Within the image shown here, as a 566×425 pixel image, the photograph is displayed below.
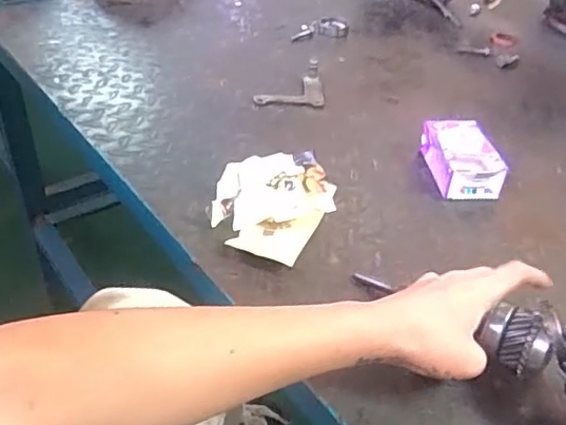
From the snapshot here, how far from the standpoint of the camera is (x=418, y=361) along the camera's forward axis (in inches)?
16.40

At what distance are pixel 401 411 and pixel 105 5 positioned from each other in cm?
86.9

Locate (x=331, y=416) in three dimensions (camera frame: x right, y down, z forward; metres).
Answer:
(0.035, 0.147, 0.431)

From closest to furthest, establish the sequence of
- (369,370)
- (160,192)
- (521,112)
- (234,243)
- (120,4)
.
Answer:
(369,370) < (234,243) < (160,192) < (521,112) < (120,4)

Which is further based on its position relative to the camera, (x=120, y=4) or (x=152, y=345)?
(x=120, y=4)

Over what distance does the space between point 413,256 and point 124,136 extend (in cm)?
37.0

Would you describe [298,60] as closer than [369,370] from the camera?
No

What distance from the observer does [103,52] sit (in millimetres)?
903

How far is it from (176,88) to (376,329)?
0.524 meters

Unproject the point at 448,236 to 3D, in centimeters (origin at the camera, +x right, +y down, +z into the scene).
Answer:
(16.7, 2.5, 61.3)

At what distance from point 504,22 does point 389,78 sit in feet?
1.198

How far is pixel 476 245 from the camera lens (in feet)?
1.999

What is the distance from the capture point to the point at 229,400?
363 mm

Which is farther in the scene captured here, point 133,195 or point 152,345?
point 133,195

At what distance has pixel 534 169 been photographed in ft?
2.360

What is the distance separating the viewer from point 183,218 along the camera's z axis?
597mm

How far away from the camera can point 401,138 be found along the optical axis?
754 mm

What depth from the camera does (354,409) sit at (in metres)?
0.442

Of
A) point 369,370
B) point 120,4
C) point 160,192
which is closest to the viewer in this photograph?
point 369,370

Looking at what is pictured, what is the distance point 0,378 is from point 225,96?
1.872ft

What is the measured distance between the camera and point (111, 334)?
335mm

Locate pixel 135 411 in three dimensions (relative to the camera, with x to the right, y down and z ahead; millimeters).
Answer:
(-82, 111, 329)

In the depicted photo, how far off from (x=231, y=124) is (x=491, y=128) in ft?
1.137
